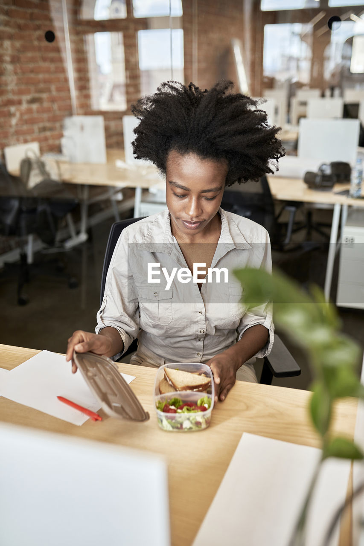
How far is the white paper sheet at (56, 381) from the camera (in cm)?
104.0
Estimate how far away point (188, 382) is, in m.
0.98
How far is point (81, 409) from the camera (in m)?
0.95
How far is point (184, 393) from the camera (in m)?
0.90
